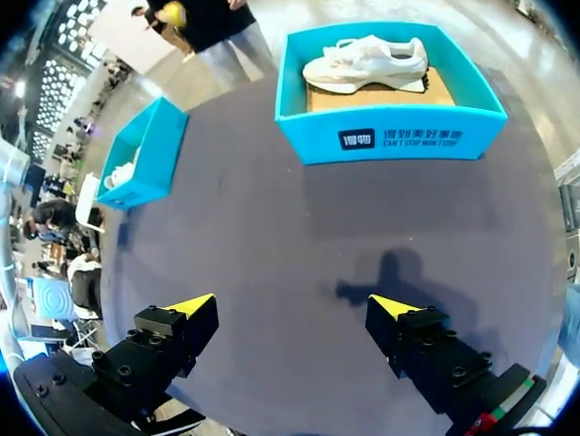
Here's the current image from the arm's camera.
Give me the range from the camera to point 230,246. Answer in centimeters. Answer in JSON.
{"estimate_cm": 41.8}

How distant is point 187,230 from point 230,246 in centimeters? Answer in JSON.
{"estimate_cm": 14.5}

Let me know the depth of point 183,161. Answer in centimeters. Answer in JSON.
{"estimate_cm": 54.7}

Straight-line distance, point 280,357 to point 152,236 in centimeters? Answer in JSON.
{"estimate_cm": 49.0}

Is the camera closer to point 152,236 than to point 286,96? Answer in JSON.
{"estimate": false}

